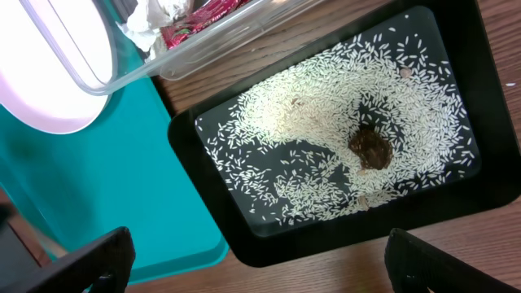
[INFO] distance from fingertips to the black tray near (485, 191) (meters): 0.257
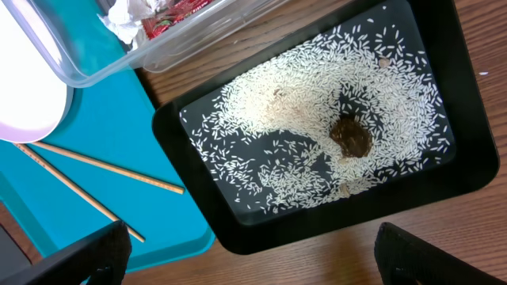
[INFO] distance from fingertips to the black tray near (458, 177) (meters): 0.250
